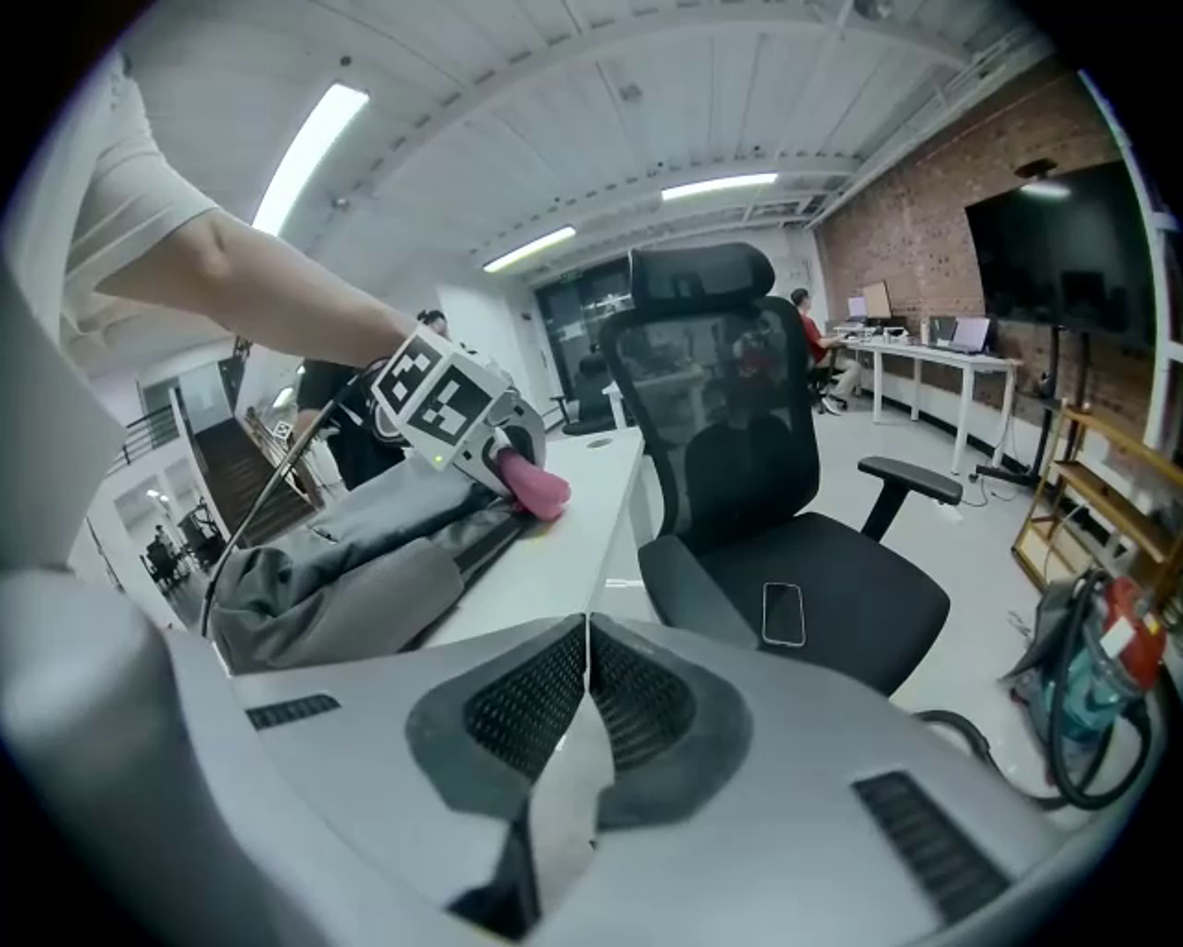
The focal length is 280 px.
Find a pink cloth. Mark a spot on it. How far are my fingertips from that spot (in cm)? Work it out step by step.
Where the fingertips would meet: pixel (573, 611), depth ≈ 10.7 cm
Pink cloth: pixel (540, 491), depth ≈ 29.1 cm
Ahead = object depth - fingertip depth = 29.1 - 10.7 = 18.4 cm
Right of the fingertips ≈ -4.5 cm
Down from the fingertips ≈ -4.1 cm
Straight-line distance = √(ahead² + right² + down²) = √(18.4² + (-4.5)² + (-4.1)²) = 19.4 cm
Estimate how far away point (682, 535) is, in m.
0.628
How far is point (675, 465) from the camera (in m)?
0.577
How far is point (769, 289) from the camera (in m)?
0.508
